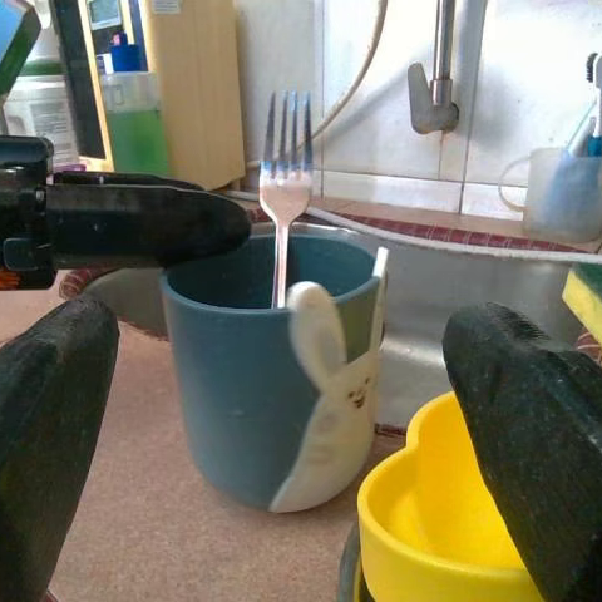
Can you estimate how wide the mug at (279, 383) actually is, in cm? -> 7.2 centimetres
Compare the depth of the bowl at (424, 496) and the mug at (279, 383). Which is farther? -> The mug
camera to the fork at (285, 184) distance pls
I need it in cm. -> 22.4 centimetres
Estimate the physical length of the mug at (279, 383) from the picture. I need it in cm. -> 11.2 centimetres
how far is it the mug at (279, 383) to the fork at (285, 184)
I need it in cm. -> 9.9 centimetres
